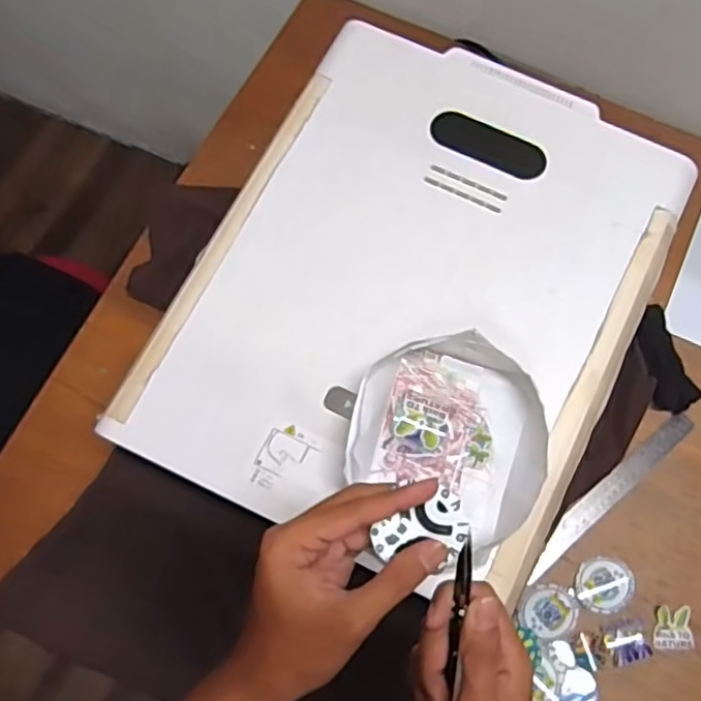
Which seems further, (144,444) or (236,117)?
(236,117)

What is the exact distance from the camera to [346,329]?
0.623 m

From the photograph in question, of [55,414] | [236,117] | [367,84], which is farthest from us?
[236,117]

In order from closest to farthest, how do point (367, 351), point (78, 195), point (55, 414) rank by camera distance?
point (367, 351) < point (55, 414) < point (78, 195)

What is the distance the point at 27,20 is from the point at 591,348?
179.1 centimetres

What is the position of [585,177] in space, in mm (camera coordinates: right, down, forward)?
(235, -173, 652)

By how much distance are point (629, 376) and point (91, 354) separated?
0.625 metres

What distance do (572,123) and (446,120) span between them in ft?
0.427

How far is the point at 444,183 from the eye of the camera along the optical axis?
26.15 inches

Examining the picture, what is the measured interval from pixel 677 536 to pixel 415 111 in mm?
540

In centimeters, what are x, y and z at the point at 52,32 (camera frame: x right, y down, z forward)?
(-74.4, -79.7, 182.9)

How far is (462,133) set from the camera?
2.236 feet

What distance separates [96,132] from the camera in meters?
1.995

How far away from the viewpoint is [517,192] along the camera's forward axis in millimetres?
653

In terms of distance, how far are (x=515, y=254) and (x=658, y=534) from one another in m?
0.354

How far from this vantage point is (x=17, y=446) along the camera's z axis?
784 mm

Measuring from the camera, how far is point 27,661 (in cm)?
142.9

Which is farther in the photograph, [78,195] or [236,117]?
[78,195]

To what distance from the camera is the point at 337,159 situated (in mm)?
683

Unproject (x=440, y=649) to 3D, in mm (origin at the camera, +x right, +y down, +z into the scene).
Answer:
(53, 176, 371)

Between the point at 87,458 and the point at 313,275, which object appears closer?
the point at 313,275

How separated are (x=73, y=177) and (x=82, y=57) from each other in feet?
0.997

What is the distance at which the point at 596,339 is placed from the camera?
0.597 meters
